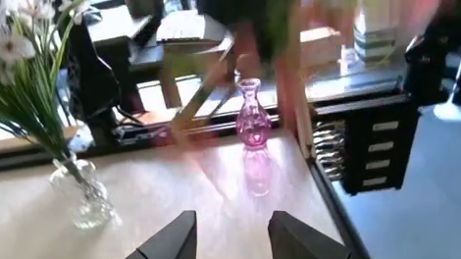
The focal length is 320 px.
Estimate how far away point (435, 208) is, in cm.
135.7
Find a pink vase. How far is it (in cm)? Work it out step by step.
Location: (254, 120)
Endpoints: (254, 78), (254, 147)
Size in the image = 147 - 78 = 69 px
Real size ~ 11.7 cm
Depth = focal length * real size / size in the image = 320 * 11.7 / 69 = 54.3 cm
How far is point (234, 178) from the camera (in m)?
0.510
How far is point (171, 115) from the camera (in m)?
0.718
